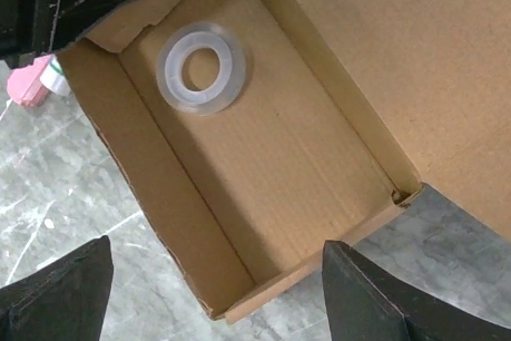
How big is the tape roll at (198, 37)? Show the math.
Actual size: about 5.2 cm
Edges: (200, 22), (200, 114)
Size in the image = 114 - 22 = 92 px
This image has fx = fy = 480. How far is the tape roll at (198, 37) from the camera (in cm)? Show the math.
Depth = focal length * actual size / size in the image = 480 * 5.2 / 92 = 27.1 cm
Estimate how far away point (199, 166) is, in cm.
27.6
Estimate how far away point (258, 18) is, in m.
0.260
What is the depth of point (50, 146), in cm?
32.4
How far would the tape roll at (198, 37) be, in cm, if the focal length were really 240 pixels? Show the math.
Depth = focal length * actual size / size in the image = 240 * 5.2 / 92 = 13.6 cm
